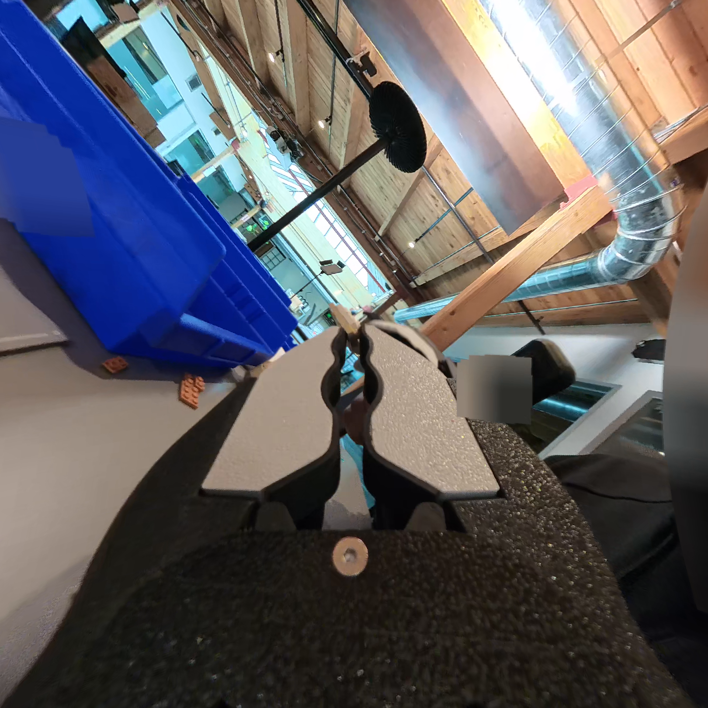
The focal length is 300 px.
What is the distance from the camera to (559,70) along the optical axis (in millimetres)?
1444

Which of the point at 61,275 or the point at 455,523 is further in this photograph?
the point at 61,275

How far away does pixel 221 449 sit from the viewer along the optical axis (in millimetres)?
71

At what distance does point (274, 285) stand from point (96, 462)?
2.132 feet

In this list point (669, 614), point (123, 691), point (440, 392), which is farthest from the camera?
point (669, 614)

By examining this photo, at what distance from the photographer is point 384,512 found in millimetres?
390

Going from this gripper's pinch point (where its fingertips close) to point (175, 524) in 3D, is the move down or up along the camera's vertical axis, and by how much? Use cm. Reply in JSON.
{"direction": "down", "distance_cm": 4.4}

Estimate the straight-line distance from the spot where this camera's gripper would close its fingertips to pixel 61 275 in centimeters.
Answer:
20.6

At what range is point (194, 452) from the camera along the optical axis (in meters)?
0.070

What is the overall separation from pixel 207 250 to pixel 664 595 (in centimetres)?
38.0

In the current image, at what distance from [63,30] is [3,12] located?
15.517 ft

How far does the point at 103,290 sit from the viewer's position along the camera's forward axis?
0.193 meters

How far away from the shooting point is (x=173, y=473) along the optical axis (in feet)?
0.216

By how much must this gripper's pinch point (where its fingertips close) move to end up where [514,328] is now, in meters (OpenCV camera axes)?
(2.306, -0.357, 4.122)

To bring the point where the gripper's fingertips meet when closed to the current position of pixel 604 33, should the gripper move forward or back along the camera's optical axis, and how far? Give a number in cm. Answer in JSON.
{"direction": "forward", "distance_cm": 165.8}

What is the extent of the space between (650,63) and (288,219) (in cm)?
235.2

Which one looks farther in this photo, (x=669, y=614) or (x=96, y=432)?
(x=669, y=614)

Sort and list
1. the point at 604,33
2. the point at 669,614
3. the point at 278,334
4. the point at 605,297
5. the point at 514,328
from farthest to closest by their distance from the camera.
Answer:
the point at 514,328
the point at 605,297
the point at 604,33
the point at 278,334
the point at 669,614

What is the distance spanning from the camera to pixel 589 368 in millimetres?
2597

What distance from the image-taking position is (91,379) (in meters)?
0.166

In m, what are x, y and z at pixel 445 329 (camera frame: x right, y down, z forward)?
(0.560, -0.148, 1.816)

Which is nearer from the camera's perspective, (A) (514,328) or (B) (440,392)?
(B) (440,392)

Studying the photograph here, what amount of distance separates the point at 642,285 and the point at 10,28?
9.630ft

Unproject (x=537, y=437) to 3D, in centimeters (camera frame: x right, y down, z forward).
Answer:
(255.7, 117.1, 414.8)

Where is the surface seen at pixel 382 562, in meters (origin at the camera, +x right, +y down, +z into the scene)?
(0.005, 0.034, 0.048)

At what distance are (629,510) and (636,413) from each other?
2499 mm

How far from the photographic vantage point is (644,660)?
4.2 centimetres
